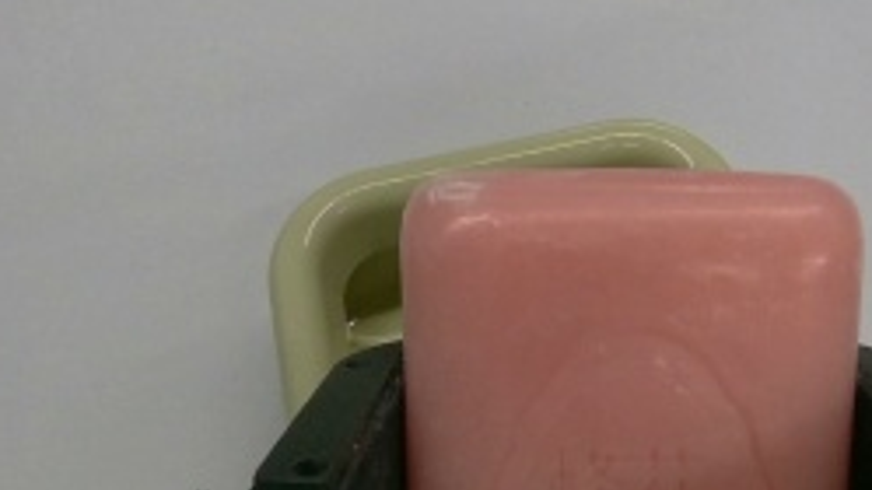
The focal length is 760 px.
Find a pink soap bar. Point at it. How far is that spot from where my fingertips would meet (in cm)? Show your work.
Where the fingertips would meet: at (601, 404), depth ≈ 11.4 cm
Pink soap bar: at (632, 299), depth ≈ 7.7 cm
Forward = object depth - fingertip depth = 7.7 - 11.4 = -3.7 cm
Right of the fingertips ≈ 0.0 cm
Down from the fingertips ≈ -1.3 cm
Total distance = √(forward² + right² + down²) = √((-3.7)² + 0.0² + (-1.3)²) = 3.9 cm
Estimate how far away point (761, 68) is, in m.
0.190
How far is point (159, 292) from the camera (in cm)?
16.2
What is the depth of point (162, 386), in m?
0.154
